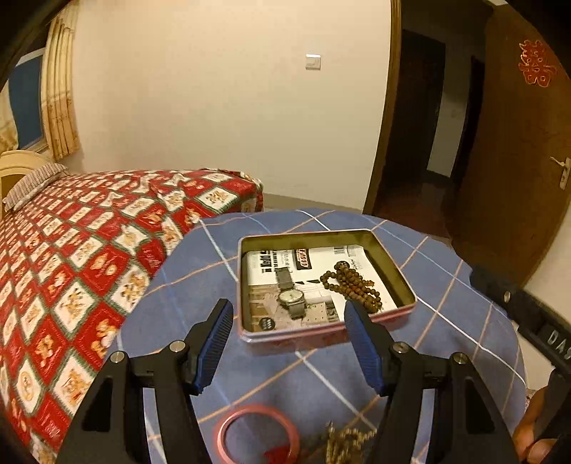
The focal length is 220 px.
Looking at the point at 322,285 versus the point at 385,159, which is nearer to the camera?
the point at 322,285

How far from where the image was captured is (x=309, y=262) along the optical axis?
32.7 cm

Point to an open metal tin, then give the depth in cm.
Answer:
(323,332), 20.1 cm

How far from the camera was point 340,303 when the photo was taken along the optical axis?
10.70 inches

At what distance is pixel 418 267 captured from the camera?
1.047ft

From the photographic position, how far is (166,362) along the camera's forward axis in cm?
6.3

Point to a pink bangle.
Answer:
(255,434)

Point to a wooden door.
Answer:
(518, 150)

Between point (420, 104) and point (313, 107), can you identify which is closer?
point (313, 107)

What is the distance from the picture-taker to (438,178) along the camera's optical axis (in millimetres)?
2566

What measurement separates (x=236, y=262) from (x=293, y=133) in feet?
3.934

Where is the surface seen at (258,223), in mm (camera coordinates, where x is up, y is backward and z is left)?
(39, -386, 52)

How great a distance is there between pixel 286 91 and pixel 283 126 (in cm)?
23.5

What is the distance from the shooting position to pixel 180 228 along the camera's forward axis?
377mm

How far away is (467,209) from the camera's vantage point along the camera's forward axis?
122.2 centimetres

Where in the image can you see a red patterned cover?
(71,257)

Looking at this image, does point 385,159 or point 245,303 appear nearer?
point 245,303

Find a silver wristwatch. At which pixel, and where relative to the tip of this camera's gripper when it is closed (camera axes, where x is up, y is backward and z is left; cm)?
(291,296), offset (-2.6, -12.8, -0.5)

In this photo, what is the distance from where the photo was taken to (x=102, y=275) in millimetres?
269

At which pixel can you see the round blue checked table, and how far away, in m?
(446, 332), 0.225 m

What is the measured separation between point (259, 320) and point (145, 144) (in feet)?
6.488

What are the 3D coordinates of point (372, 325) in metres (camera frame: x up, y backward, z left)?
(-0.036, -0.090, -0.038)

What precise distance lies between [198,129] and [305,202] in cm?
96.4
